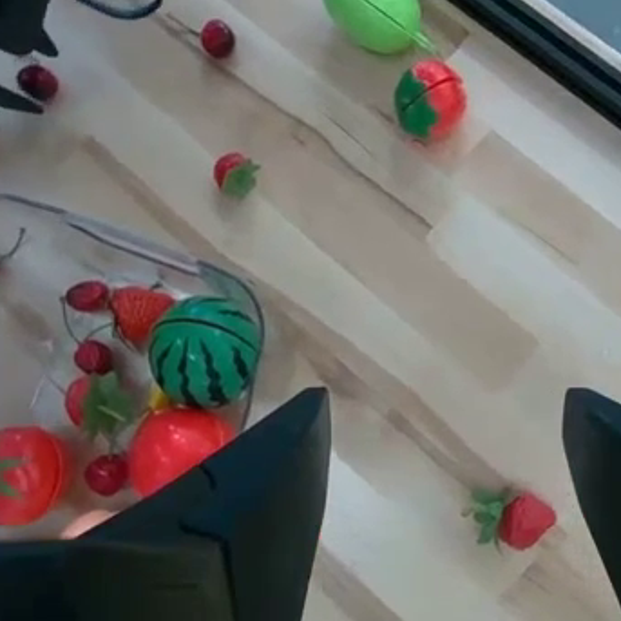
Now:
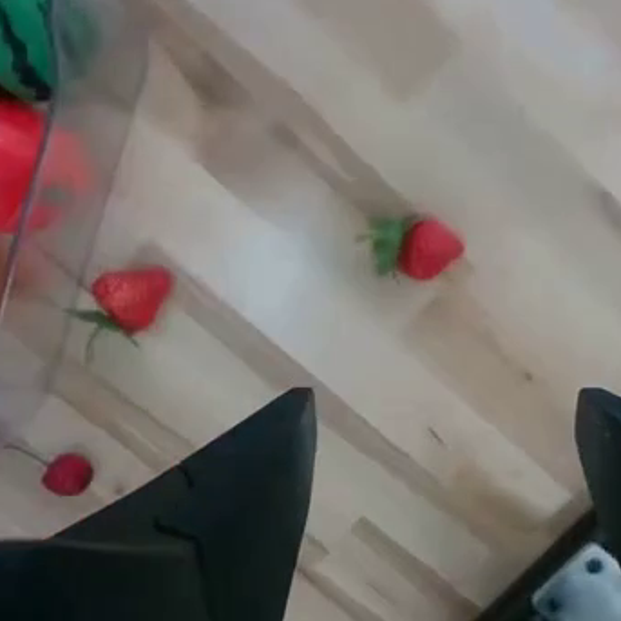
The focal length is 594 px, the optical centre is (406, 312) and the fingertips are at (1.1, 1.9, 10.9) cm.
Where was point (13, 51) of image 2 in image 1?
[210, 378]
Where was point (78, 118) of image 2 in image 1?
[238, 414]
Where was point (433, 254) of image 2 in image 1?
[531, 525]
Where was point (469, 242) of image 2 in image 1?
[560, 511]
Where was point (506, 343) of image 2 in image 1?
[596, 602]
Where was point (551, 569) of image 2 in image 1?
out of view
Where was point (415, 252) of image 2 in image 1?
[515, 524]
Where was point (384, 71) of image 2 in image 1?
[479, 369]
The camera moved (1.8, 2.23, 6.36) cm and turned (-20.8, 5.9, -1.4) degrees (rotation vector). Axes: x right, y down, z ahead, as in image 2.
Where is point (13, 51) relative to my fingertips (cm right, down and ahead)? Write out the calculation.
In image 1: (210, 378)
Lens distortion: small
Corrected for the turn = (210, 378) rotated by (20.8, -5.9, 1.4) degrees = (133, 151)
Disparity in x = 133 − 13 = 120 px
Pixels from centre = 133 − 406 = -273 px
Depth = (focal length × move right − pixels from centre × move ahead) / disparity = (594 × 1.8 − (-273) × 6.36) / 120 = (1069.2 − (-1736.28)) / 120 = 2805.48 / 120 = 23.4 cm
Right of the camera ≈ -15.7 cm
Down from the camera ≈ -10.4 cm
From the fingertips = (right, down, depth) − fingertips = (-15.7, -10.4, 23.4) − (1.1, 1.9, 10.9) = (-16.8, -12.3, 12.5) cm
Between the fingers? no
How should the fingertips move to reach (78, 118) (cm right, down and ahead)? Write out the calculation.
In image 1: (238, 414)
Lens distortion: small
Corrected for the turn = (238, 414) rotated by (20.8, -5.9, 1.4) degrees = (168, 190)
Disparity in x = 168 − 78 = 90 px
Pixels from centre = 168 − 406 = -238 px
Depth = (focal length × move right − pixels from centre × move ahead) / disparity = (594 × 1.8 − (-238) × 6.36) / 90 = (1069.2 − (-1513.68)) / 90 = 2582.88 / 90 = 28.7 cm
Right of the camera ≈ -16.0 cm
Down from the camera ≈ -9.5 cm
From the fingertips = (right, down, depth) − fingertips = (-16.0, -9.5, 28.7) − (1.1, 1.9, 10.9) = (-17.1, -11.4, 17.8) cm
Between the fingers? no
